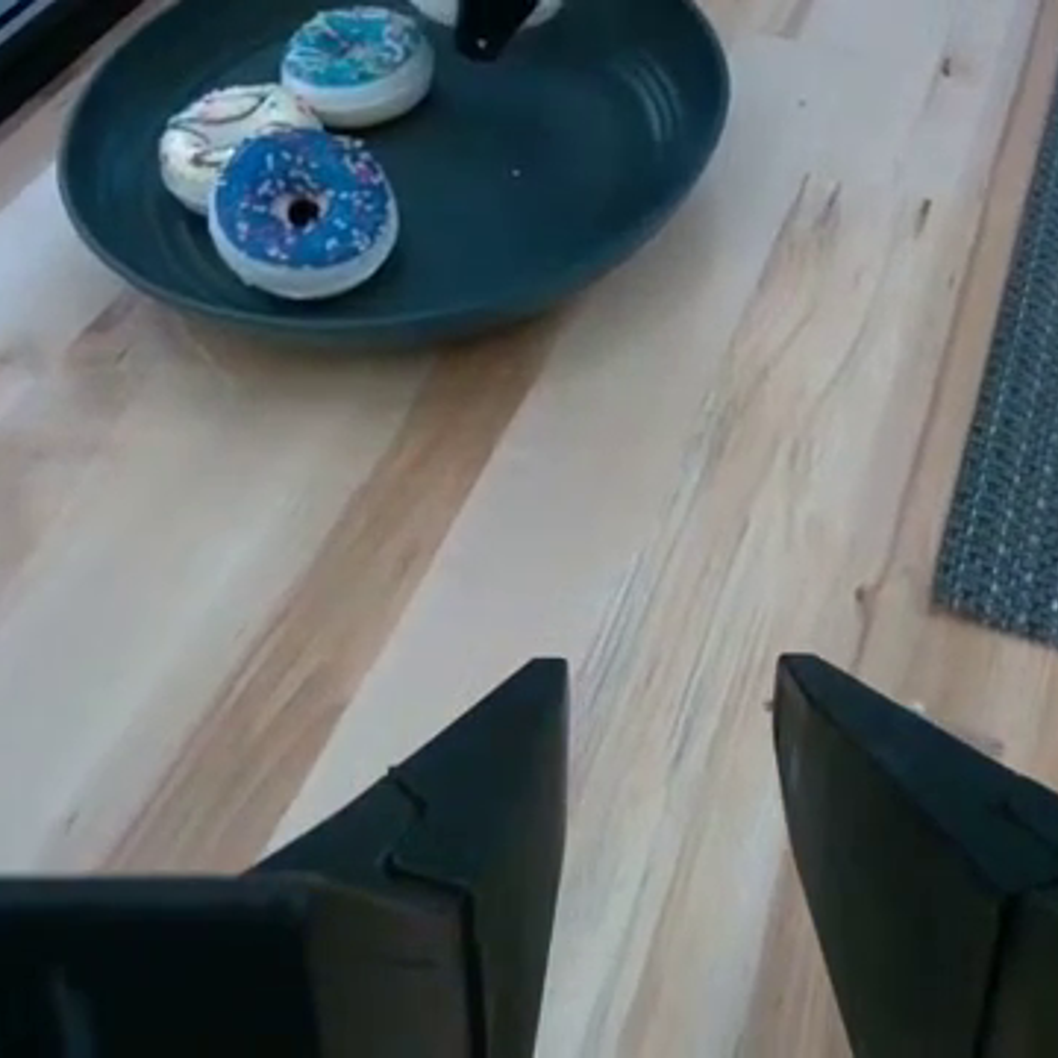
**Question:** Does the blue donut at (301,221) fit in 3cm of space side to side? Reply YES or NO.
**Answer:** NO

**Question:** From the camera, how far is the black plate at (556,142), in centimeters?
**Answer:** 29.6cm

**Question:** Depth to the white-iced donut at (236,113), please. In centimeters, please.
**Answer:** 28.0cm

